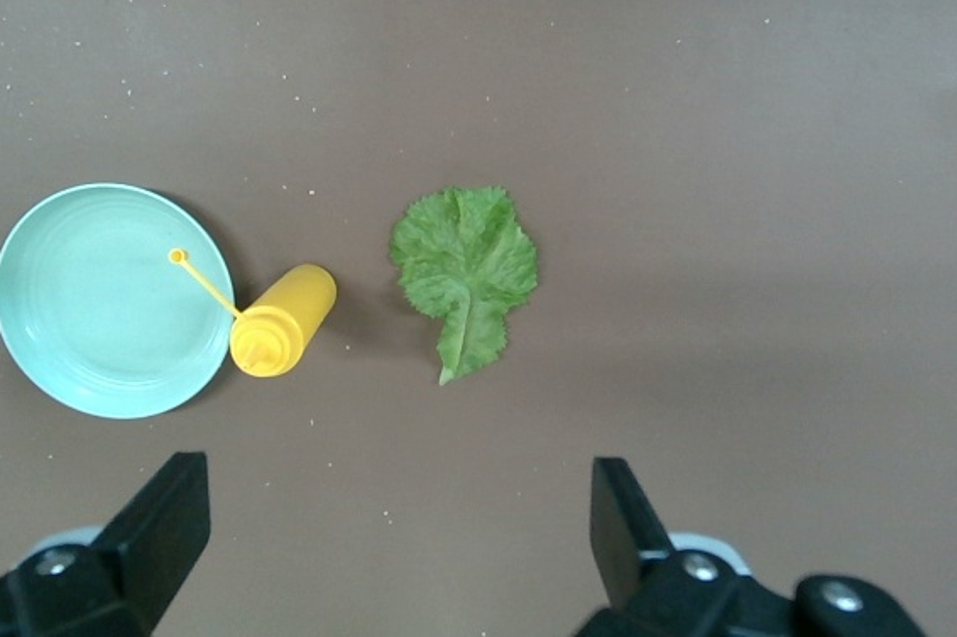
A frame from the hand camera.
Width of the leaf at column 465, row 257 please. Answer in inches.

4.3 in

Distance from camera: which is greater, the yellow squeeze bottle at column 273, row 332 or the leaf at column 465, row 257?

The leaf

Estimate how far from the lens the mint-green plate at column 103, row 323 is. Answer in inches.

21.8 in

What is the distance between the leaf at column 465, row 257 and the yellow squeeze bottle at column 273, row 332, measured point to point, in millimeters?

187 mm

